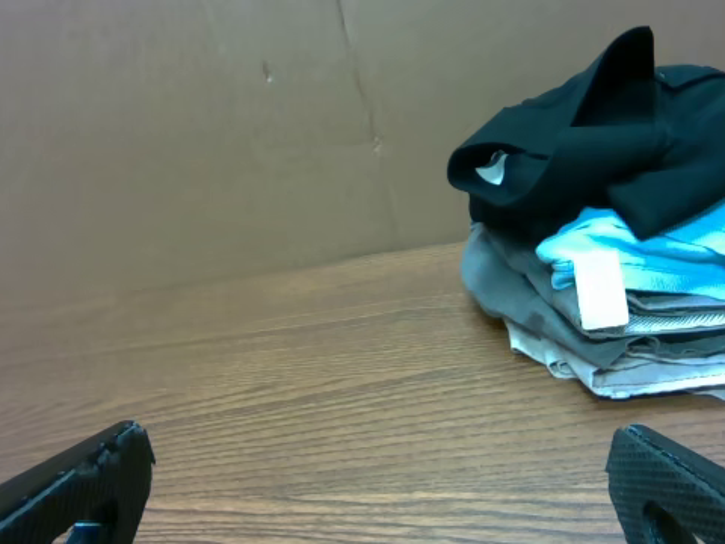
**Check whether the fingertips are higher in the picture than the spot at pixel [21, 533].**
Yes.

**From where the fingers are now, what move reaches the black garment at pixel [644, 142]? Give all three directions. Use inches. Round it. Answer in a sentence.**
It needs 7 inches right, 1 inch up and 10 inches forward.

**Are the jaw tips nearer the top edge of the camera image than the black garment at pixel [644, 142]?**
No.

